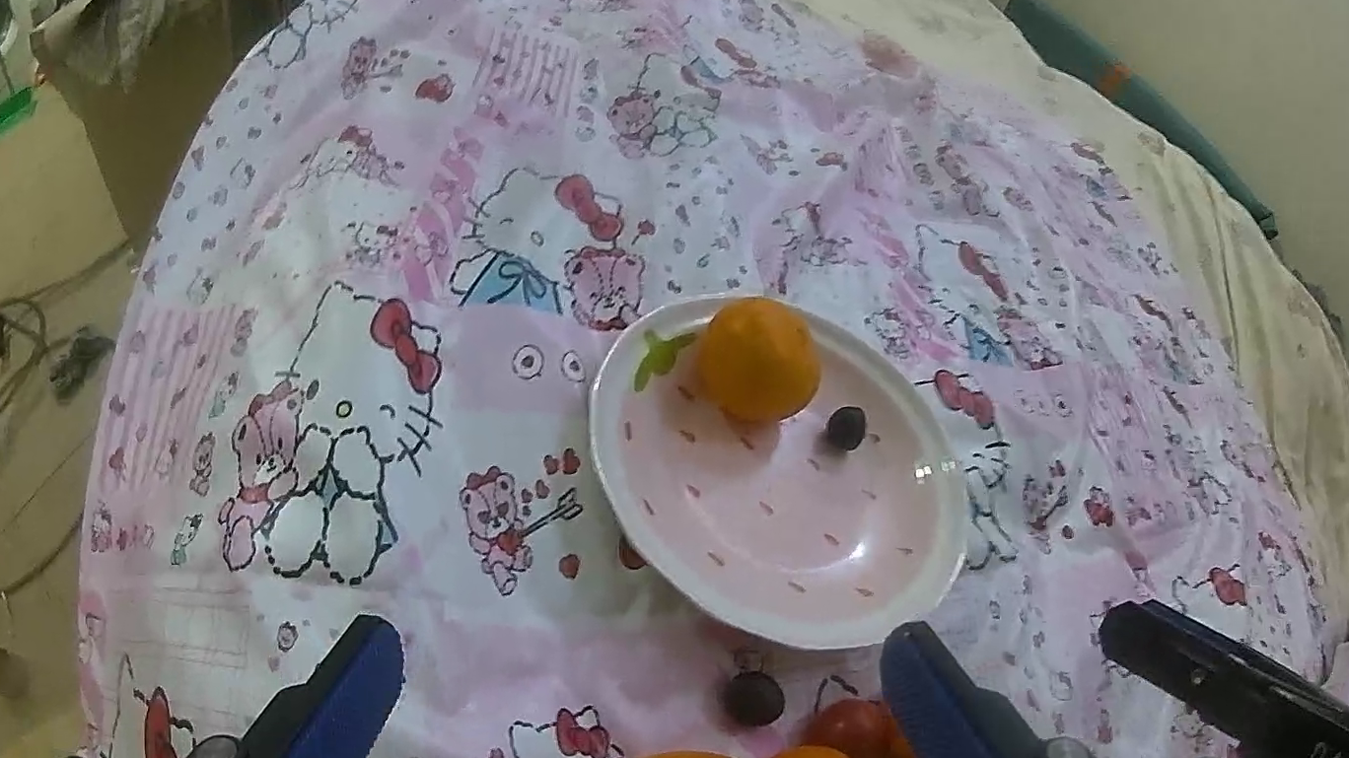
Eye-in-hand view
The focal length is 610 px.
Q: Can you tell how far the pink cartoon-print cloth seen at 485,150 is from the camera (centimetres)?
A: About 36.0 cm.
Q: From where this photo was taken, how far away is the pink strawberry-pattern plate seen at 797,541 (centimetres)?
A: About 28.1 cm.
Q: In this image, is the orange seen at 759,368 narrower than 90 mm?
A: Yep.
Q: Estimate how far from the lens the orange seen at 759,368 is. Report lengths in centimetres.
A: About 27.9 cm.
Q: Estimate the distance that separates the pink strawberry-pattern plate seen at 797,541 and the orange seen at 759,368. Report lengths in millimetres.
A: About 84 mm.
